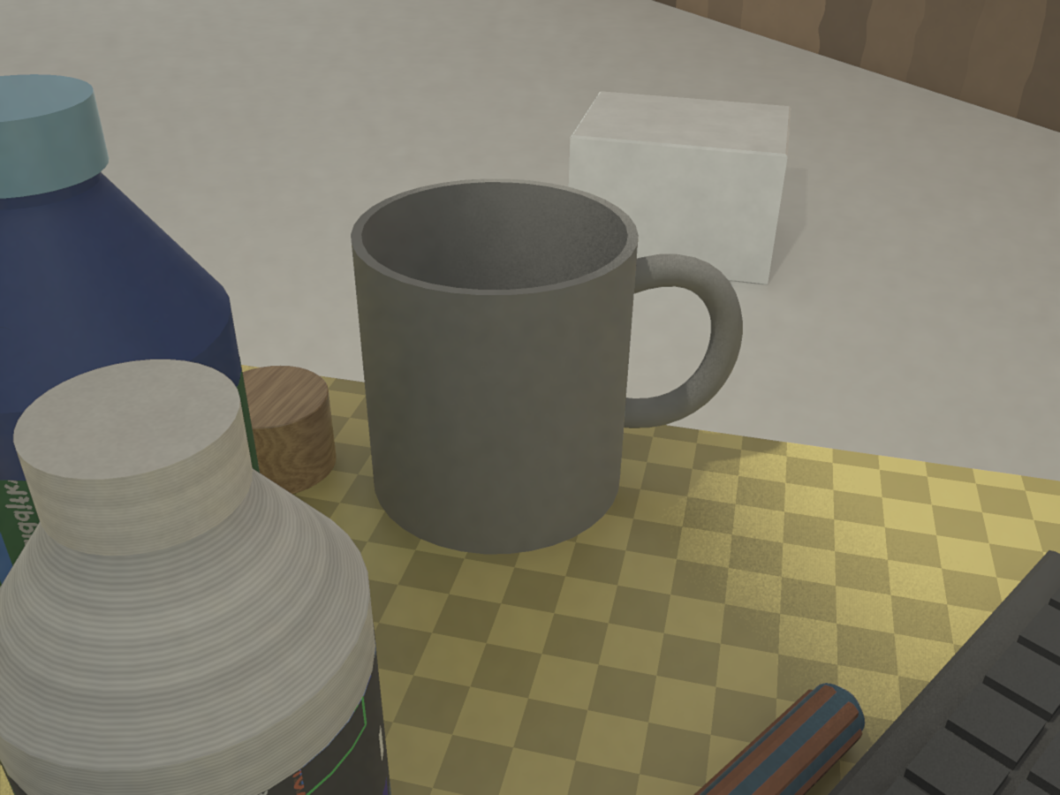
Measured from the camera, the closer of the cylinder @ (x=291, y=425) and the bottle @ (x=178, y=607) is the bottle.
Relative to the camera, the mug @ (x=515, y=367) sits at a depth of 26.4 centimeters.
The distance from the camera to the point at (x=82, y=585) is 13.7 centimeters.
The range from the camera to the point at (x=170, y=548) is 13.8 centimeters.
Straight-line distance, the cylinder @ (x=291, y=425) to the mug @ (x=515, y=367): 8.5 centimeters.
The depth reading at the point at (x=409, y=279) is 25.8 centimeters.
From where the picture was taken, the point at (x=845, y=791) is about 21.6 centimeters away.
